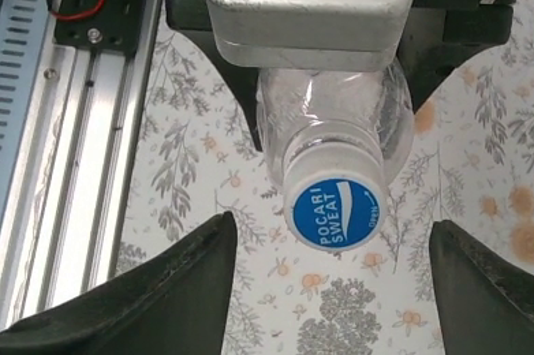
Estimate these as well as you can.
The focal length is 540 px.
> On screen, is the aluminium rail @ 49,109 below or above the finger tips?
The aluminium rail @ 49,109 appears above the finger tips in the shot.
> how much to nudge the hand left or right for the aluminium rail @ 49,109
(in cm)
25.1 cm left.
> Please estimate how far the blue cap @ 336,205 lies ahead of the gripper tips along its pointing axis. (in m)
About 0.006 m.
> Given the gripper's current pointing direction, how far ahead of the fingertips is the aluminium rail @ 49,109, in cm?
Close to 25.2 cm.
